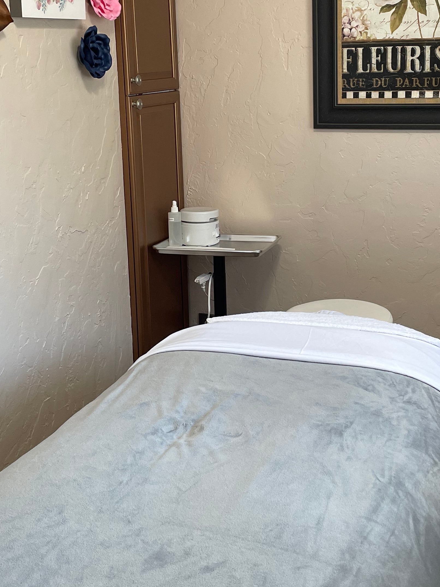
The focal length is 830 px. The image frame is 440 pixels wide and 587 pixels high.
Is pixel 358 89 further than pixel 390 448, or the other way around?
pixel 358 89

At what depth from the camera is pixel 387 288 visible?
3.40 m

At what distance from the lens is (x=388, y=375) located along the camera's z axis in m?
2.03

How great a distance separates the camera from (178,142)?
3548mm

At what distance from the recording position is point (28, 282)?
270 cm

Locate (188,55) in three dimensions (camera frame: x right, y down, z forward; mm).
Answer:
(-136, -1018, 3465)

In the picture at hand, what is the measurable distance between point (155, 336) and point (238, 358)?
1366mm

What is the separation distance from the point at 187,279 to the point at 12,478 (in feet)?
7.02

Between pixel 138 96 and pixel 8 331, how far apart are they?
1.10m

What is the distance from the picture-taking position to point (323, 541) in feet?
4.69

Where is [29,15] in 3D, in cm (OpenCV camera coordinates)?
(-59, -85, 250)

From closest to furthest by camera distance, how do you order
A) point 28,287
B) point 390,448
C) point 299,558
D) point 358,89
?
point 299,558 → point 390,448 → point 28,287 → point 358,89

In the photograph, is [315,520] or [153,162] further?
[153,162]

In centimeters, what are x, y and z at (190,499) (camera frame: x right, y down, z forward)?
(-5, 37, 156)

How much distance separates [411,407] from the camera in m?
1.88

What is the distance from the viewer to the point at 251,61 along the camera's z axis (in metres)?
3.37

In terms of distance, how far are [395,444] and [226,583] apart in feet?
1.74

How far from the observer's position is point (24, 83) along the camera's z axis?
257cm

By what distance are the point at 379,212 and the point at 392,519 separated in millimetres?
2009

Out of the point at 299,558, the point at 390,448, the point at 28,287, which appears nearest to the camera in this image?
the point at 299,558

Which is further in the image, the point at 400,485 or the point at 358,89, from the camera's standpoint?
the point at 358,89

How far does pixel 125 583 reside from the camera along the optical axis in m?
1.36

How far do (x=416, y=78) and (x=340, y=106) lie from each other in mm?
327
